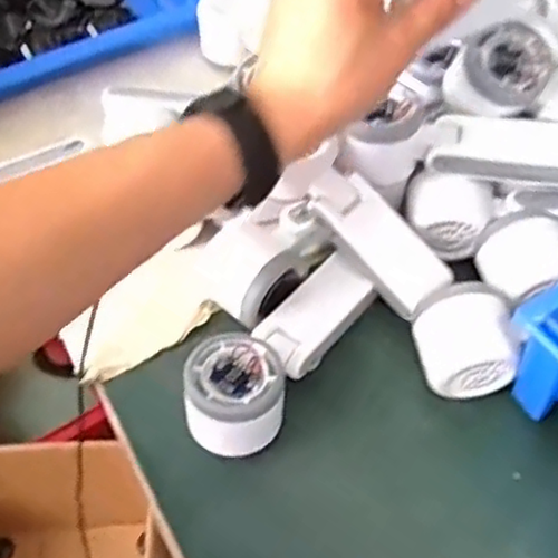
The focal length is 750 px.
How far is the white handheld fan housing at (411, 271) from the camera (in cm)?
48.4
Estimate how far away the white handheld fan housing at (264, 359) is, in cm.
47.0
